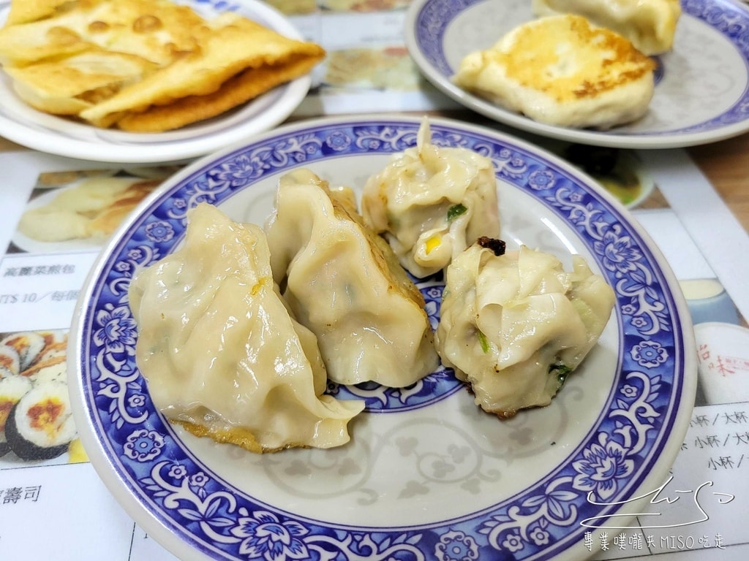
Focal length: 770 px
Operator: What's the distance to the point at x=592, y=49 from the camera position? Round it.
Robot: Roughly 0.38 metres.
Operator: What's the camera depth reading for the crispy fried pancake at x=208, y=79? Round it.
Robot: The crispy fried pancake at x=208, y=79 sits about 0.37 metres away.
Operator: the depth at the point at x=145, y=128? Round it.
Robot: The depth is 0.36 metres.
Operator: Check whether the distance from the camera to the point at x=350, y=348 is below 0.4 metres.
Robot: yes
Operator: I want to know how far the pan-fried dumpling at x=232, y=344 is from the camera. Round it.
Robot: About 0.26 metres from the camera.
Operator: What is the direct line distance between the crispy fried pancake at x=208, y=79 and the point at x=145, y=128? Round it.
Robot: Just about 0.04 metres.
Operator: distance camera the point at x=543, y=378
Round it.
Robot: The camera is 0.27 metres from the point at x=543, y=378.
